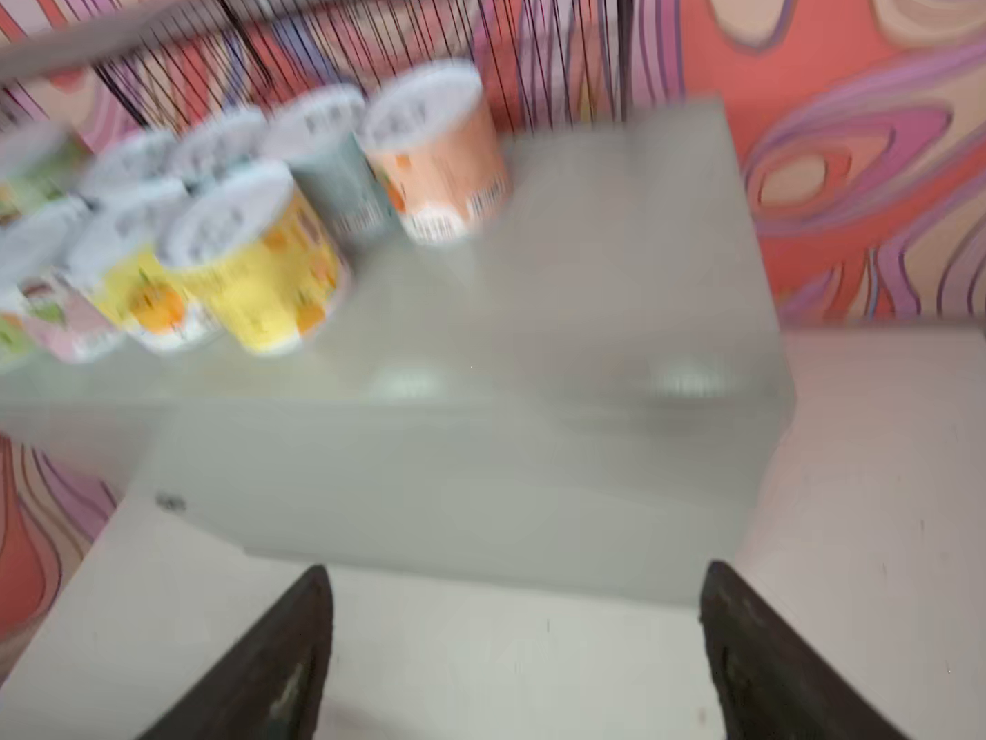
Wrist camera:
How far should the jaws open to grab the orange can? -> 2.7 inches
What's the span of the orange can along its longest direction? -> 3.9 inches
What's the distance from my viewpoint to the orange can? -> 9.1 inches
